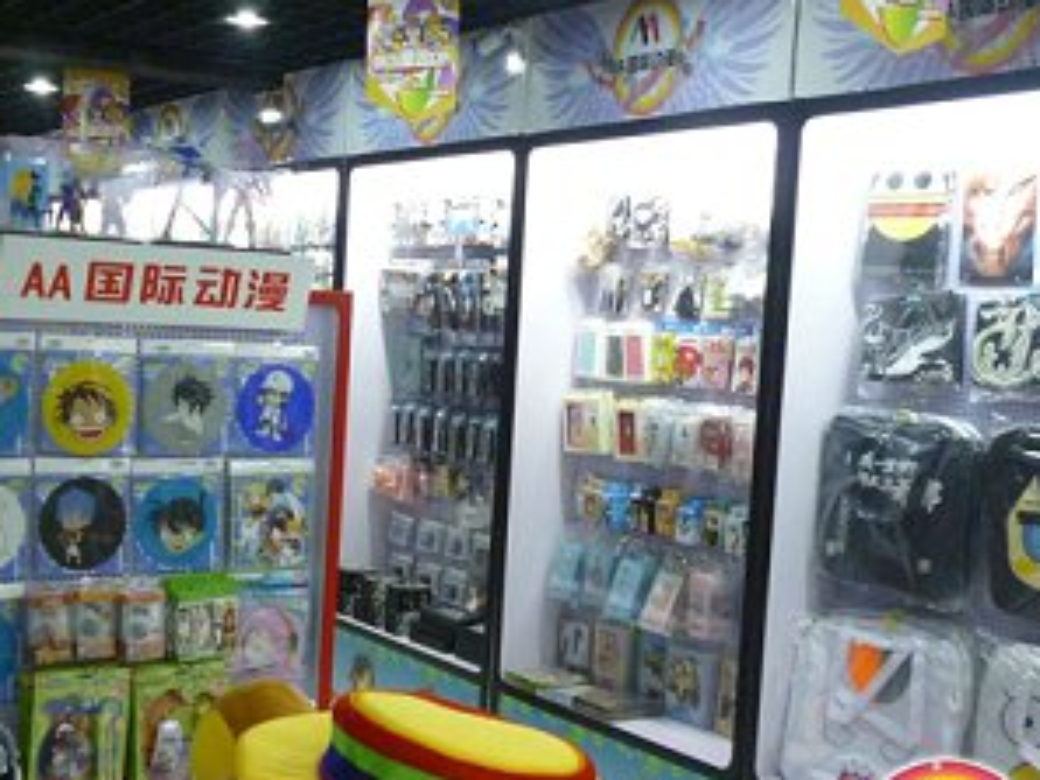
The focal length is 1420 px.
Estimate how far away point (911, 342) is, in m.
3.238
